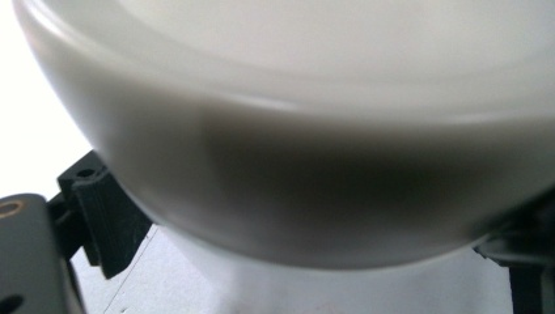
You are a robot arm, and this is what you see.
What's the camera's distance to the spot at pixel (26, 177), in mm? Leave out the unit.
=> 187
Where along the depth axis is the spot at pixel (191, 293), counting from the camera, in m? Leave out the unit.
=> 0.152
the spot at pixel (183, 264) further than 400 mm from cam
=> no
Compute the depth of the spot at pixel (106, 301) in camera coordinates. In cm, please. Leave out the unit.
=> 14.8
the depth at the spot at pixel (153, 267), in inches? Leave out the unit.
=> 6.2
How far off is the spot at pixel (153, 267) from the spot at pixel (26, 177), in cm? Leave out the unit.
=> 11.2
